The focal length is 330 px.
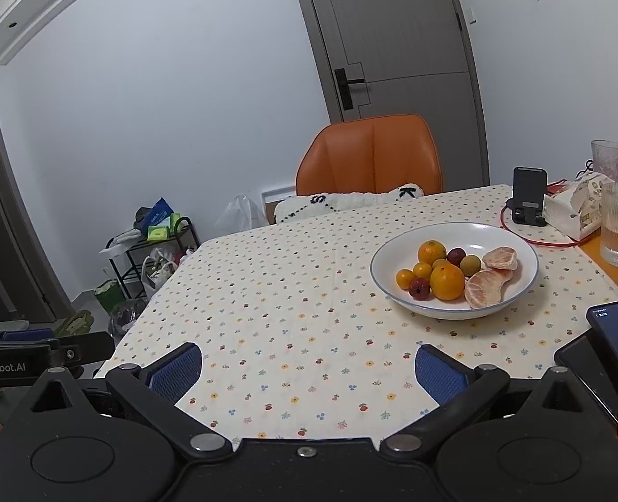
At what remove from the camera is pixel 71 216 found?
2.180 metres

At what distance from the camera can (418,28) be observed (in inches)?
58.93

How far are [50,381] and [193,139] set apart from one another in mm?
2071

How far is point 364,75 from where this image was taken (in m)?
1.659

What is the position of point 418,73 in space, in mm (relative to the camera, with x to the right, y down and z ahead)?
(609, -1003, 1618)

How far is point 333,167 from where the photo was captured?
41.89 inches

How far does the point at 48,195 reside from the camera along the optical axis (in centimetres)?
211.4

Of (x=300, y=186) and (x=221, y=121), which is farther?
(x=221, y=121)

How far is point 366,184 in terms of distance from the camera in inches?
41.11

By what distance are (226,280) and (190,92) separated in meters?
1.675

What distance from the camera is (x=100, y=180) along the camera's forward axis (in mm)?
2042

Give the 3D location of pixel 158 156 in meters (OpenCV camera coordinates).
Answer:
(-0.968, -0.623, 1.951)

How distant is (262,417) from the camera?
0.282 meters

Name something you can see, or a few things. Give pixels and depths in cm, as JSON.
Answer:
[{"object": "white bowl", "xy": [521, 248], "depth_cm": 36.4}, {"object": "phone stand", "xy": [529, 194], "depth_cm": 48.9}, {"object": "tissue pack", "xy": [574, 206], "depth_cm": 37.9}]

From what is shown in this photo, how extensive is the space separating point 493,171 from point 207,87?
69.23 inches

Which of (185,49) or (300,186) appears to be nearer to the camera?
(300,186)

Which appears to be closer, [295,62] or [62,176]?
[295,62]

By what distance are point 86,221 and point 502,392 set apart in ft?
9.177
